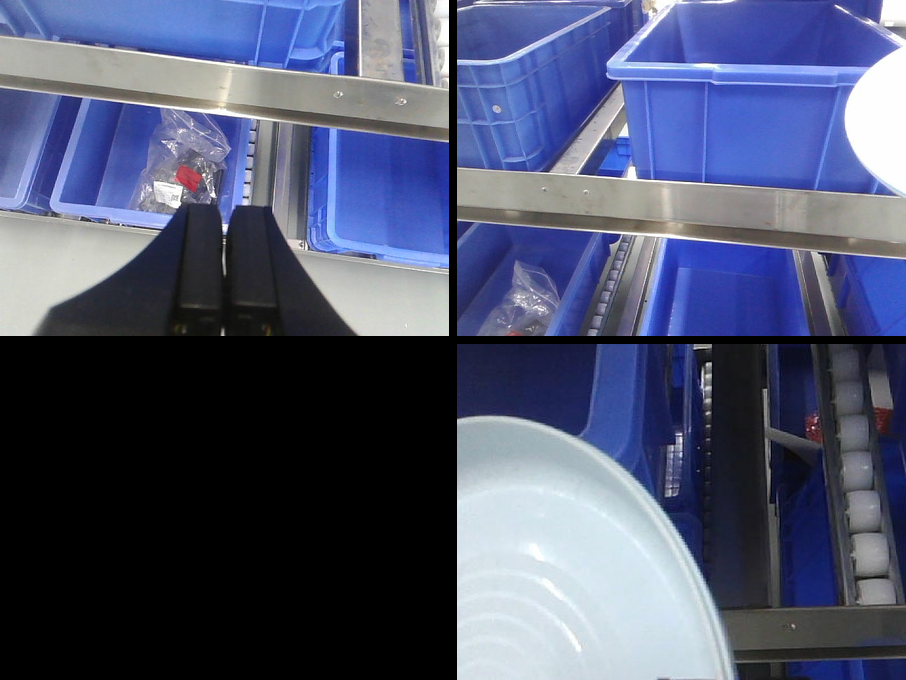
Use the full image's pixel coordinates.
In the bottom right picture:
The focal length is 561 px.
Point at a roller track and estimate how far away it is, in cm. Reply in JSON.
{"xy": [861, 486], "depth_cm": 40.7}
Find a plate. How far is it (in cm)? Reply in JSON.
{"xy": [507, 653], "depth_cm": 15.7}
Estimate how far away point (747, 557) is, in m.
0.352
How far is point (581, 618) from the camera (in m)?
0.149
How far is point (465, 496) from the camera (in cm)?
16.6
